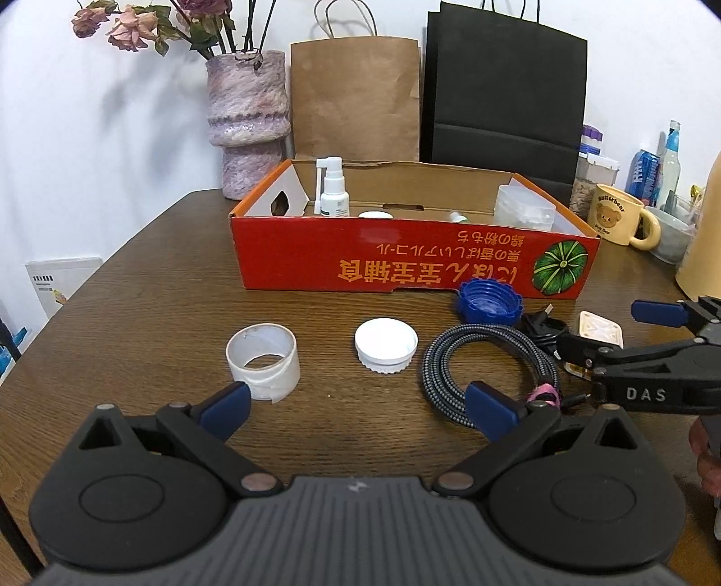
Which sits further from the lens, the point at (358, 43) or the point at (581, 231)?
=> the point at (358, 43)
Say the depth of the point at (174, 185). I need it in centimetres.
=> roughly 59.9cm
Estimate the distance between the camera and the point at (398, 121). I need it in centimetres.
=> roughly 46.9cm
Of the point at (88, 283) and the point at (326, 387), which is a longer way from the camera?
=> the point at (88, 283)
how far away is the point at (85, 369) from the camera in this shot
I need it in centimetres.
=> roughly 20.1cm
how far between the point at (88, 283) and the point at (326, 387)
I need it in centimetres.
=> roughly 32.8cm
